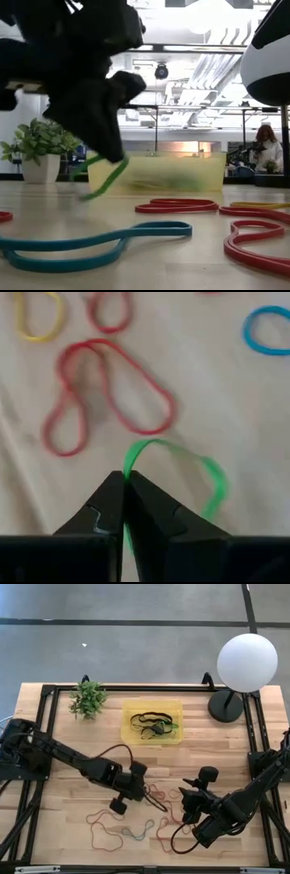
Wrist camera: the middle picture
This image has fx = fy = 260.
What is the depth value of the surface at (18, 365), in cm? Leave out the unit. 16.3
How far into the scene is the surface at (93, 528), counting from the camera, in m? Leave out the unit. 0.060
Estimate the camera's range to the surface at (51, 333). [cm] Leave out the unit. 16.4
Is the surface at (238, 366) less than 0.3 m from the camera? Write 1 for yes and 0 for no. 1
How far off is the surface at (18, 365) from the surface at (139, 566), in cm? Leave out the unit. 14.4
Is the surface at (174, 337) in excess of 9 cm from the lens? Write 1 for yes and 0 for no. 1
